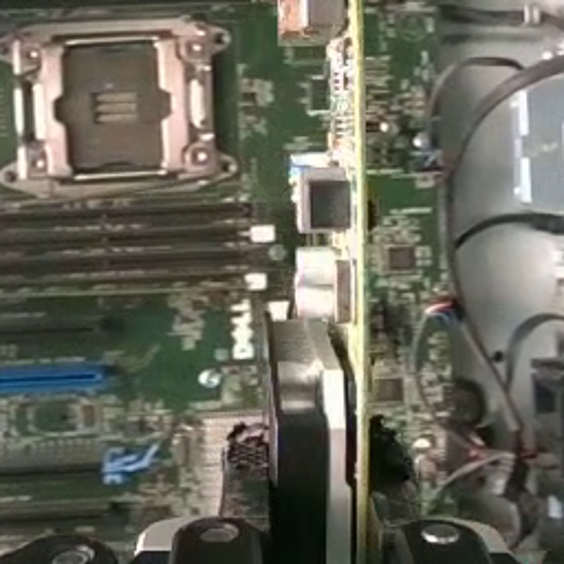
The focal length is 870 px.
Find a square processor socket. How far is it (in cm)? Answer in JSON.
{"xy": [113, 98], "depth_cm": 37.7}
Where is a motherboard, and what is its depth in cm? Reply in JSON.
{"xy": [53, 252], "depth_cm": 37.6}
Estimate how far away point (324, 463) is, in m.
0.128
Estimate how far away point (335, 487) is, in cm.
12.8
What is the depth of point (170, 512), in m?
0.383
